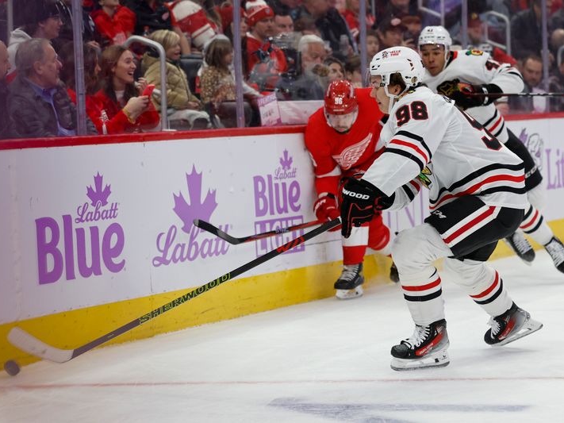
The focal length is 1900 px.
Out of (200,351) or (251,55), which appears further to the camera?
(251,55)

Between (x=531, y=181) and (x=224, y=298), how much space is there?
99.1 inches

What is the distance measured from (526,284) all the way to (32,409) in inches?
189

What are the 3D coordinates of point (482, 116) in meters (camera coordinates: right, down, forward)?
(1.09, -0.52, 10.28)

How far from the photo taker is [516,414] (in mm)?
5390

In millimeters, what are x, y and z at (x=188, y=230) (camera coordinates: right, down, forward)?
(-420, 85, 8511)

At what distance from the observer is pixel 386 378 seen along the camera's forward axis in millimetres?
6486

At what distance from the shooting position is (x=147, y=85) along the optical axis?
8668 millimetres

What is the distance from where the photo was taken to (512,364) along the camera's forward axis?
6.64 m

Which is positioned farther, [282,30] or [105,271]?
[282,30]

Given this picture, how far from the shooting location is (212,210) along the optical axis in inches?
345

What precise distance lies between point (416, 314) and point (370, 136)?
10.2 feet

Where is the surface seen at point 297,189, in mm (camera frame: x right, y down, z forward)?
(77, -114, 9734)

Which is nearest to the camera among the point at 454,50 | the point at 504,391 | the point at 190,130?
the point at 504,391

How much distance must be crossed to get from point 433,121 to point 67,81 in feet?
6.91

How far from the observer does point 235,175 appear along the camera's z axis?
9033 mm

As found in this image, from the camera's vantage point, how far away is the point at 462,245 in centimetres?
660

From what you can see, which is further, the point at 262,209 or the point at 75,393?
the point at 262,209

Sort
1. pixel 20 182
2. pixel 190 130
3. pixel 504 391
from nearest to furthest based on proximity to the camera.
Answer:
1. pixel 504 391
2. pixel 20 182
3. pixel 190 130

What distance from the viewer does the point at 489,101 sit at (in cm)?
1007

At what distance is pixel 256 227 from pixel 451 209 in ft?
8.89

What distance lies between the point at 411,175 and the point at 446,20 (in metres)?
6.02

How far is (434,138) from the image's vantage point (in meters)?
6.38
